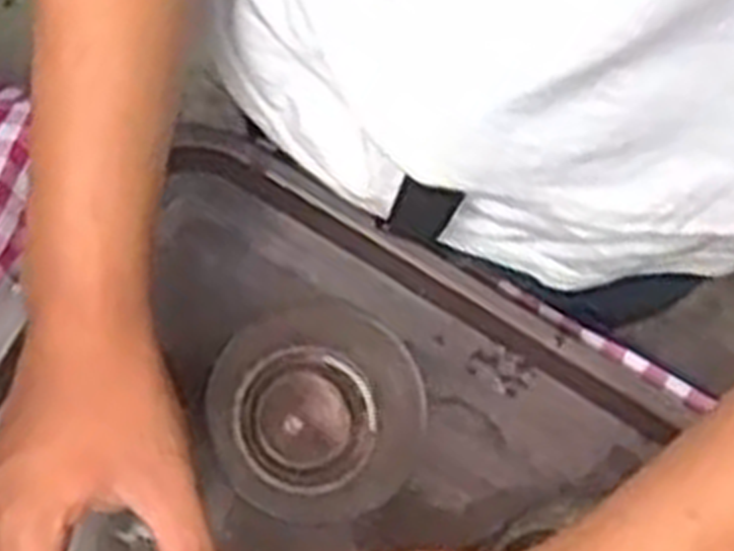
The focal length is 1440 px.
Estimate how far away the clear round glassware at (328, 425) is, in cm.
69.3
